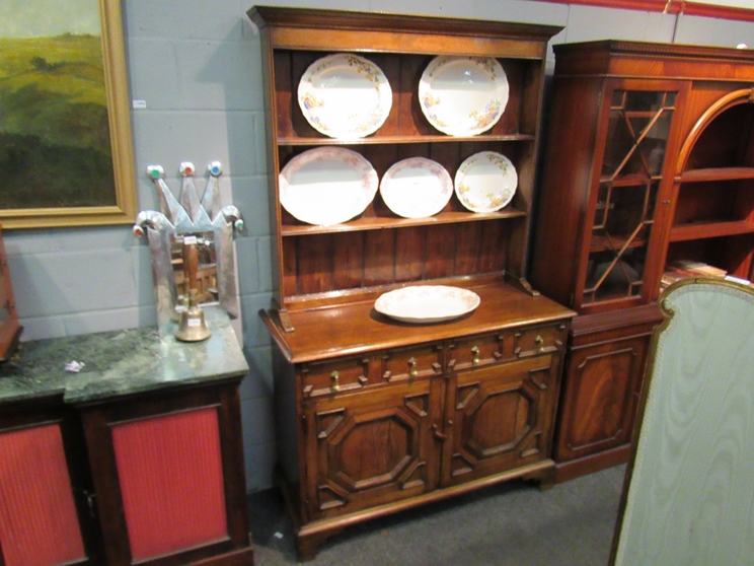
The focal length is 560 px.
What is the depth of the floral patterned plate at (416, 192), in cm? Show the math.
Edge pixels: (379, 187), (453, 187)
Physical size ~ 29.8 cm
Size in the image = 453 - 379 = 74 px
Depth = focal length * physical size / size in the image = 560 * 29.8 / 74 = 225.5 cm
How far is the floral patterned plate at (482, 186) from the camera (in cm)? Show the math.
Edge pixels: (454, 181), (518, 181)
Physical size ~ 27.1 cm
Size in the image = 518 - 454 = 64 px
Depth = focal length * physical size / size in the image = 560 * 27.1 / 64 = 237.1 cm
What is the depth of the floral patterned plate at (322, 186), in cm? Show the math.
Edge pixels: (278, 186), (378, 186)
Physical size ~ 38.0 cm
Size in the image = 378 - 278 = 100 px
Depth = focal length * physical size / size in the image = 560 * 38.0 / 100 = 212.8 cm
